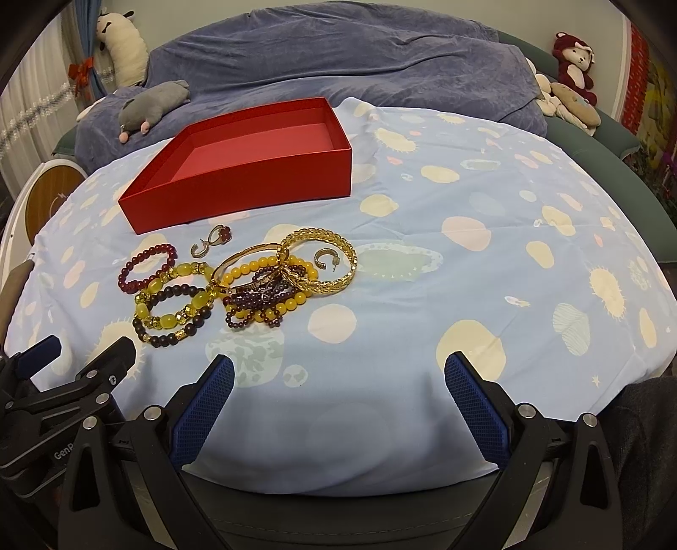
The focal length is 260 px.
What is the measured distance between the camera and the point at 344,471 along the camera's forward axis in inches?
4.19

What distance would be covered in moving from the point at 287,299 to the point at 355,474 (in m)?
0.11

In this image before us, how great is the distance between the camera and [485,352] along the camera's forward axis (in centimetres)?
14.0

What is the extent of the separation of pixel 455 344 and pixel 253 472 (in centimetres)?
13.6

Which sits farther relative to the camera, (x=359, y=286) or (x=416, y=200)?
(x=416, y=200)

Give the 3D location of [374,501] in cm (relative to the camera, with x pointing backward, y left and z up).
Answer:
(-9.9, -1.7, -11.0)

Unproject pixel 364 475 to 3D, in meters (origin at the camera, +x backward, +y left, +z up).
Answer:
(-0.105, -0.012, -0.095)

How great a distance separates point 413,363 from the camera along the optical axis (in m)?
0.14

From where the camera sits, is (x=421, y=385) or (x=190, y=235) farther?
(x=190, y=235)

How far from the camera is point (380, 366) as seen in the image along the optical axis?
141 millimetres

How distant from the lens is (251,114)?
0.34m

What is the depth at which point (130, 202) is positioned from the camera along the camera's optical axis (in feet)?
0.63

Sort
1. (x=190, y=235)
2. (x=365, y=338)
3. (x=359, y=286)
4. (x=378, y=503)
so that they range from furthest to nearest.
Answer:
(x=190, y=235) > (x=359, y=286) > (x=365, y=338) > (x=378, y=503)

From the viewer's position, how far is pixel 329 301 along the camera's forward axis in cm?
16.9

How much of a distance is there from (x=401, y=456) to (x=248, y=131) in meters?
0.46

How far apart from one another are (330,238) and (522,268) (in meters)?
0.16

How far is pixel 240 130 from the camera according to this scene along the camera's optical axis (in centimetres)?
35.9
